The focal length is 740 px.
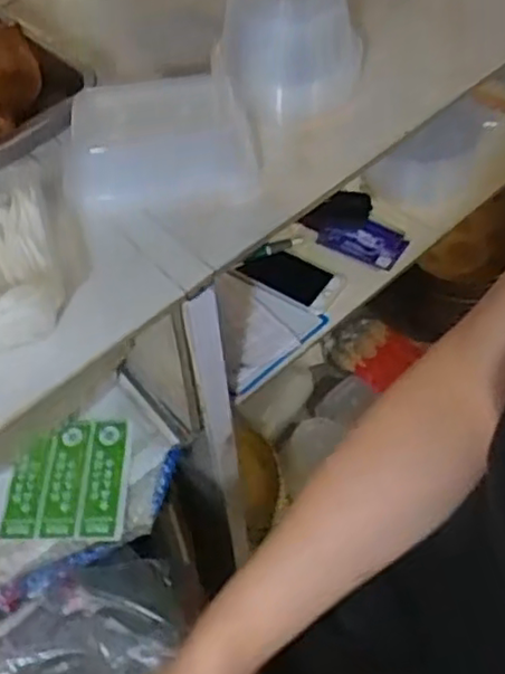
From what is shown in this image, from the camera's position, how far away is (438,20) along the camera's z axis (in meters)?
0.732

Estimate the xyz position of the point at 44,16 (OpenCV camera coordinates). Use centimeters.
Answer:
(-25.5, -39.4, 85.7)

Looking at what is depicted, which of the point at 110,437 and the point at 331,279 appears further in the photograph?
the point at 331,279

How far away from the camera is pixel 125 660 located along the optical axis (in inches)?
25.34

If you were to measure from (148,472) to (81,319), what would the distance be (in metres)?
0.220

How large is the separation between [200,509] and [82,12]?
25.05 inches

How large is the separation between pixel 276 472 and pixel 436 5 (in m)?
0.742

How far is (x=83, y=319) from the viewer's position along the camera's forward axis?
0.555 meters

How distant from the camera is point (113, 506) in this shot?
2.274 feet

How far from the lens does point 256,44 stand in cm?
62.2

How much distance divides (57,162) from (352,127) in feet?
0.895

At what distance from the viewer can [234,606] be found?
16.97 inches

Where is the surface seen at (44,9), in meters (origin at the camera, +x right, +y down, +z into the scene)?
(-0.254, -0.400, 0.851)

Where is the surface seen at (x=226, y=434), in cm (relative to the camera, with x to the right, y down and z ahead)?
(-2.8, 9.8, 76.8)

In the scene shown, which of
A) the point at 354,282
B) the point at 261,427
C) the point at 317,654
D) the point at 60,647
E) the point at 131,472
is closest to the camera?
the point at 317,654

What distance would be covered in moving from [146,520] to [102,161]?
0.332 m

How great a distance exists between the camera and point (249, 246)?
23.16 inches

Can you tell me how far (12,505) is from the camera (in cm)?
70.3

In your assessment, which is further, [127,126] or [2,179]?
[2,179]

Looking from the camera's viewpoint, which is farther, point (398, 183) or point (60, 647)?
point (398, 183)

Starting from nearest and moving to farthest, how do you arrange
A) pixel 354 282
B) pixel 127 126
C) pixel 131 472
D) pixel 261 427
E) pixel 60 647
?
pixel 127 126, pixel 60 647, pixel 131 472, pixel 354 282, pixel 261 427

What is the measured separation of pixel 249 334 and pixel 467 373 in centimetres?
42.5

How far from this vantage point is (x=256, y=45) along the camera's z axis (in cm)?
62.1
